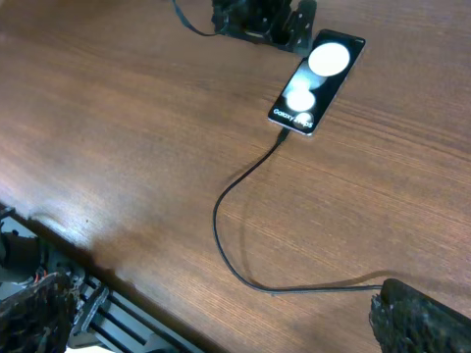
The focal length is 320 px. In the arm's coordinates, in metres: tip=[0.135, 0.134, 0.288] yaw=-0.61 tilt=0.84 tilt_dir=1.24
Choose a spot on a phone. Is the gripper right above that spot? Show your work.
Phone: pixel (303, 101)
Where the gripper would land: (305, 296)
Gap right in the image ≈ 0.019 m
Gap up in the image ≈ 0.255 m
Image right, in the arm's axes = (cos(yaw), sin(yaw)) = (cos(-0.61), sin(-0.61)) = (0.820, -0.573)
Image up, in the arm's axes = (-sin(yaw), cos(yaw)) = (0.573, 0.820)
Move = gap right × image right + gap up × image up = 0.019 × (0.820, -0.573) + 0.255 × (0.573, 0.820) = (0.162, 0.198) m
New position = tip + move = (0.135, 0.134) + (0.162, 0.198) = (0.297, 0.332) m
Length of the move = √(0.162² + 0.198²) = 0.256 m
Lined up (within 0.02 m)? 0.256 ≥ 0.02, so no
